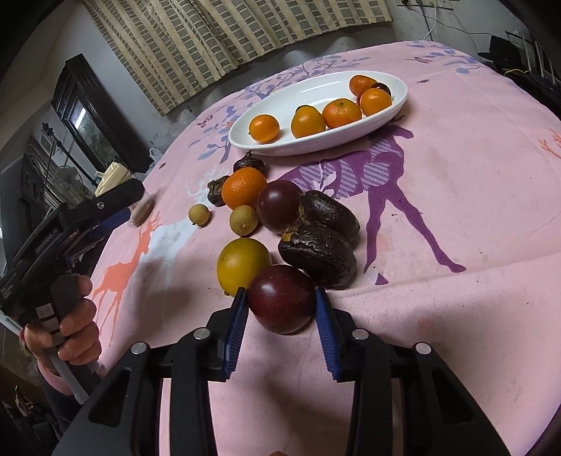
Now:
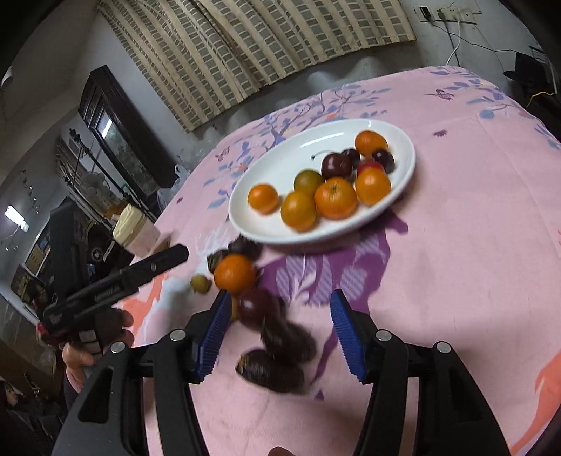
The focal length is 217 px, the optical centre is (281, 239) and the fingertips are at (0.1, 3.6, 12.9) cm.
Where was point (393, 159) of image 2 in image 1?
[389, 90]
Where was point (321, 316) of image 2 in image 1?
[354, 205]
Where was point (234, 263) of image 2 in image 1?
[246, 172]
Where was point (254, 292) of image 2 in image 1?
[278, 183]
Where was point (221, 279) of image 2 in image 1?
[231, 189]
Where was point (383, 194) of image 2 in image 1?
[387, 104]
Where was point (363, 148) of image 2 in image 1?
[359, 87]
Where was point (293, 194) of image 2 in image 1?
[301, 112]
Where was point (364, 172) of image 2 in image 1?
[367, 91]
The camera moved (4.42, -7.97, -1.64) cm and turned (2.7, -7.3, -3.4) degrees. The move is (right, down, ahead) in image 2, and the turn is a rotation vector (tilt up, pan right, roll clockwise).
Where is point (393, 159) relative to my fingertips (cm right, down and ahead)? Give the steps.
Match in image 1: (389, 90)
Lens distortion: too large to triangulate
Estimated depth ≈ 20.7 cm
Right of the camera ≈ 12.5 cm
Down from the camera ≈ -8.9 cm
From the fingertips = (right, down, depth) - fingertips = (12.5, -8.9, 20.7) - (0.1, 3.6, 12.9) = (12.4, -12.5, 7.8) cm
Would the fingertips close on that exact spot? no
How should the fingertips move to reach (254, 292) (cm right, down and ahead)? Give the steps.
Match in image 1: (278, 183)
Lens distortion: small
Without the rotation = (278, 183) rotated by (-2.7, 7.3, 3.4) degrees = (309, 194)
Shift in y = 194 - 292 = -98 px
Pixels from centre = 194 - 239 = -45 px
Depth = (focal length · move down - pixels from centre · move ahead) / shift = (217 · (-7.97) - (-45) · (-1.64)) / (-98) = (-1729.49 - 73.8) / (-98) = -1803.29 / (-98) = 18.4 cm
Right of the camera ≈ -2.4 cm
Down from the camera ≈ 4.6 cm
From the fingertips = (right, down, depth) - fingertips = (-2.4, 4.6, 18.4) - (0.1, 3.6, 12.9) = (-2.5, 1.0, 5.5) cm
Would the fingertips close on that exact spot? no
